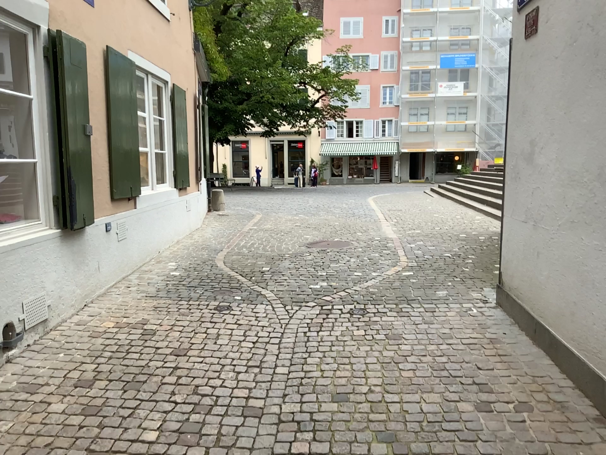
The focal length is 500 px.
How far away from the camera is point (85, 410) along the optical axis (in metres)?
2.75

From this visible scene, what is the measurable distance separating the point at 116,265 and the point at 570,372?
3.89 metres

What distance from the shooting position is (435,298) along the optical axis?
4.76m

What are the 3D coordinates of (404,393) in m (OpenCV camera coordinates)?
(0.62, 0.96, 2.92)

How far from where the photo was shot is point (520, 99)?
3.82m

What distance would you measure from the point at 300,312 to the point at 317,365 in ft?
3.64

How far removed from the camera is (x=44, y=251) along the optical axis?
3.72 m

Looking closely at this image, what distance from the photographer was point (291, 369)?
3.32 meters

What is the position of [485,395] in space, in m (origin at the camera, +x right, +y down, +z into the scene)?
(1.06, 0.95, 2.86)

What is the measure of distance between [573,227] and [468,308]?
1.66 metres

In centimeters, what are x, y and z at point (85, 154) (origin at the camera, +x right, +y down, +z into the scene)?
(-174, -60, 413)

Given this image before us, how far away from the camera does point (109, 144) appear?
490cm

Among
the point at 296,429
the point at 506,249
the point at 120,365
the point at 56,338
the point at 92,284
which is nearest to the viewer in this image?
the point at 296,429

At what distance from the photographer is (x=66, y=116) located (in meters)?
3.86

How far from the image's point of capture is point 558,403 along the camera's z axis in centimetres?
276

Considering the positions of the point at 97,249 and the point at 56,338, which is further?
the point at 97,249

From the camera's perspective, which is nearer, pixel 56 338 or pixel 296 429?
pixel 296 429

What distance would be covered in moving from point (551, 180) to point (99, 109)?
150 inches

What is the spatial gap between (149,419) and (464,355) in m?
2.07

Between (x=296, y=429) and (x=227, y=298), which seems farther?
(x=227, y=298)

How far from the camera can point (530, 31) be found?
144 inches

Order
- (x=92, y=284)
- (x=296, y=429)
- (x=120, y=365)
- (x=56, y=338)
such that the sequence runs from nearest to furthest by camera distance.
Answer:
1. (x=296, y=429)
2. (x=120, y=365)
3. (x=56, y=338)
4. (x=92, y=284)

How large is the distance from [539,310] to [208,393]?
229cm
